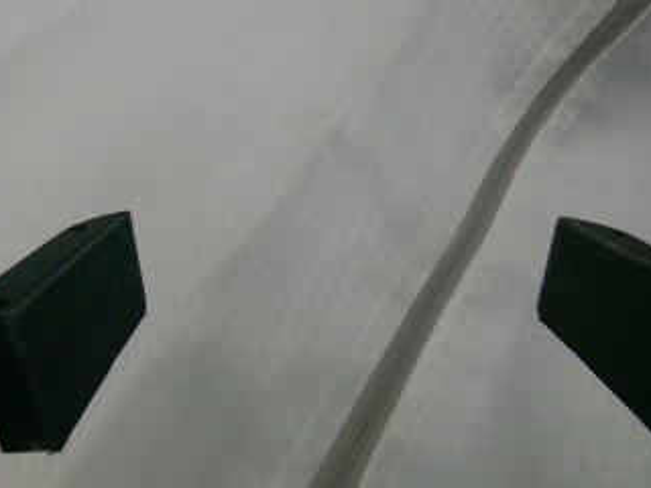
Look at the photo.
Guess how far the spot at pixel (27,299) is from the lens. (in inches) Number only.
2.5

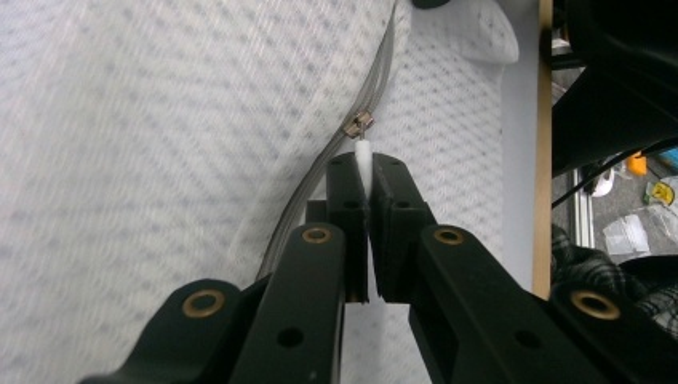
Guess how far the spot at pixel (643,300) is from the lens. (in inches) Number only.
9.5

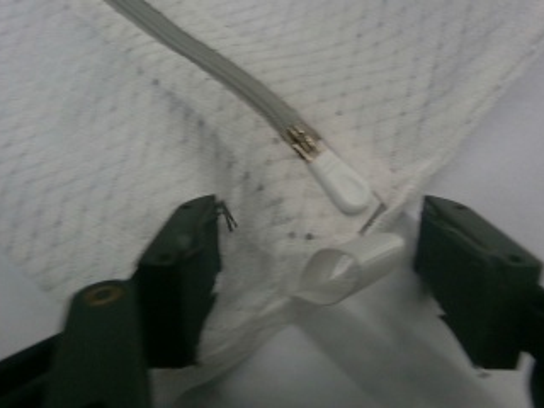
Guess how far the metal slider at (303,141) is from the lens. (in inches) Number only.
4.1

